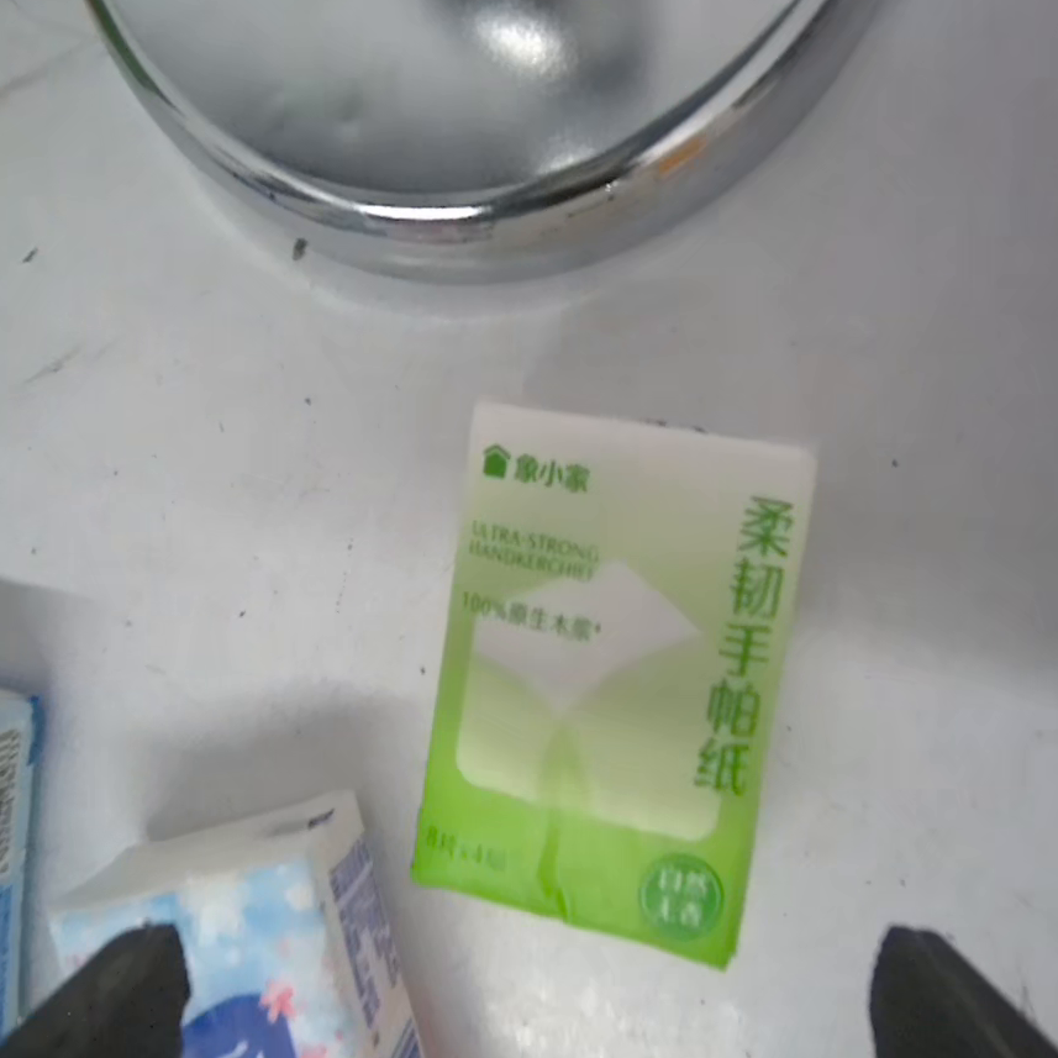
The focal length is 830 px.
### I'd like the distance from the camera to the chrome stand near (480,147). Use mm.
Roughly 133 millimetres.

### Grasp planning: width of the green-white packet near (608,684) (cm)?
Roughly 5.0 centimetres.

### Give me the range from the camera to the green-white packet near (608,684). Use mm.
Roughly 123 millimetres.

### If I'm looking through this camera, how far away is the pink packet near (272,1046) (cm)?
Roughly 13.8 centimetres.

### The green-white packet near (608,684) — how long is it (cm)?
Roughly 7.2 centimetres.

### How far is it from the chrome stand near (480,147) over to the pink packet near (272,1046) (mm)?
Roughly 142 millimetres.

